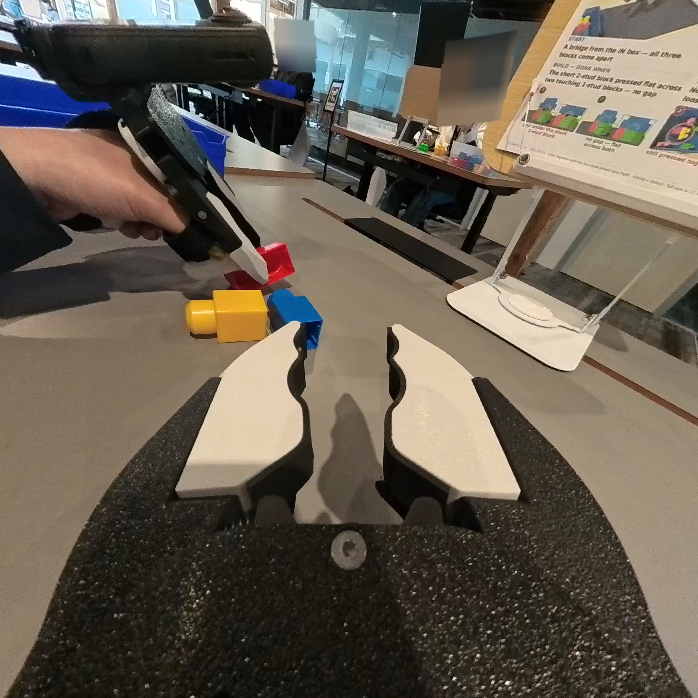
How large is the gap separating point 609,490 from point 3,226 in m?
0.433

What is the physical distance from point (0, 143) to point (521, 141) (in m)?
0.470

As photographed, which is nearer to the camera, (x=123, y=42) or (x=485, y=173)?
(x=123, y=42)

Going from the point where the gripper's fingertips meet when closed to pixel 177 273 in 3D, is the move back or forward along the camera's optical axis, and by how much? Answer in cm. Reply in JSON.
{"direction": "forward", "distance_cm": 15.7}

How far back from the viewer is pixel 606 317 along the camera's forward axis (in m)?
2.472

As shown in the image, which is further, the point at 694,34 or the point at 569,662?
the point at 694,34

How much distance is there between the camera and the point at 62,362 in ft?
0.631

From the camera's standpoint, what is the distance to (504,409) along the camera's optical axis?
0.081 m

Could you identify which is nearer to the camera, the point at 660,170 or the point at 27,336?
the point at 27,336

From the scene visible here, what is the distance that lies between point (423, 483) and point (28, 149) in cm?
27.4

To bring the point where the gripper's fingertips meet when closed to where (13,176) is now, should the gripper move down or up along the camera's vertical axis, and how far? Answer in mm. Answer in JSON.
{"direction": "up", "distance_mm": 88}

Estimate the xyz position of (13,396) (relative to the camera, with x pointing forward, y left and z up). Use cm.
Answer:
(16.8, 19.2, -2.7)

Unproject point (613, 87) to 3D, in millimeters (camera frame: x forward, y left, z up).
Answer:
(303, -274, 271)

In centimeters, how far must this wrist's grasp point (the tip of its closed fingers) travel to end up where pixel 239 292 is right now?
14.0

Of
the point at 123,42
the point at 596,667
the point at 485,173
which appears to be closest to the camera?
the point at 596,667

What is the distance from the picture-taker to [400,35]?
12.201 feet

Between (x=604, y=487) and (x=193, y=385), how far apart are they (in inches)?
11.93

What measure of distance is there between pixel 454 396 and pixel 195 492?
0.069 m

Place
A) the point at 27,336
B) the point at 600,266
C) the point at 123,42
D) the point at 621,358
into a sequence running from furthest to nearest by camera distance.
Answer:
the point at 600,266, the point at 621,358, the point at 27,336, the point at 123,42

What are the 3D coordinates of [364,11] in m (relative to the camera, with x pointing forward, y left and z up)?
(3.914, -0.211, 4.506)

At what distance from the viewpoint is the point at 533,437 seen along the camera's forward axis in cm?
7.3

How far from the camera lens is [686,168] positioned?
10.86 inches

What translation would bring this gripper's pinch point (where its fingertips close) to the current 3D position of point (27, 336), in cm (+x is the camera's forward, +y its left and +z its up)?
(5.9, 22.1, -0.1)

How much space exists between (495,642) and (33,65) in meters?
0.299

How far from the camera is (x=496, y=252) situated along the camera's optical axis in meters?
3.270

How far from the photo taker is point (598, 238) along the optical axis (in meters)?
2.918

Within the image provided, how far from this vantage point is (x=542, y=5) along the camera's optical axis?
312.5 centimetres
